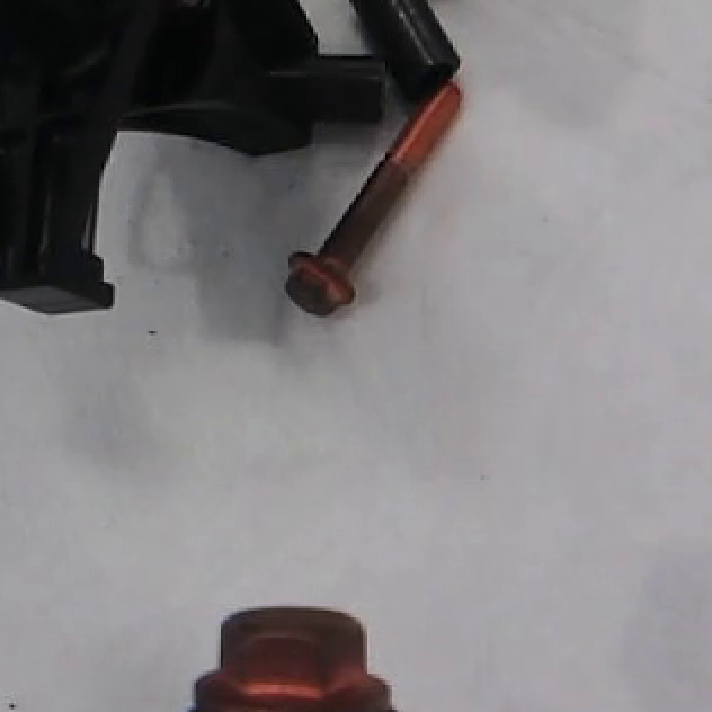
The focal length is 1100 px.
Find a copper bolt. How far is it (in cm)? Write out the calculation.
Pixel: (296, 663)
Endpoints: (212, 669), (368, 669)
Apparent size = 368 - 212 = 156 px
True size ~ 1.5 cm
Distance from the camera = focal length * true size / apparent size = 1100 * 1.5 / 156 = 10.6 cm
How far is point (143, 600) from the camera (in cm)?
29.7
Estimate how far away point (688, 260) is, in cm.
30.3
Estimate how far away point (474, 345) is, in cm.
30.3
